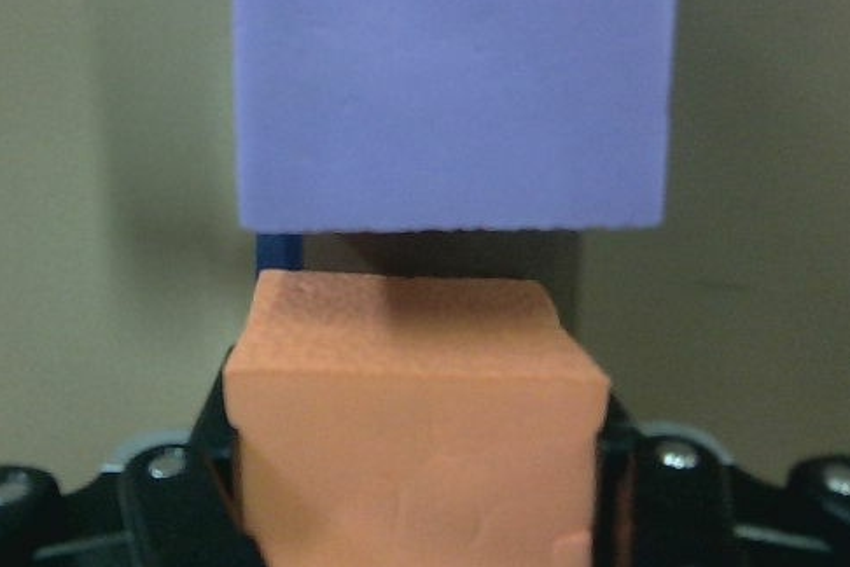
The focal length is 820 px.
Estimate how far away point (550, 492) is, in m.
0.12
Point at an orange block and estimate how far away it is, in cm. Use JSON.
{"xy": [418, 417], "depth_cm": 11.7}
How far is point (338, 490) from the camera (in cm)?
11.9
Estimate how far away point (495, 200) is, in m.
0.11
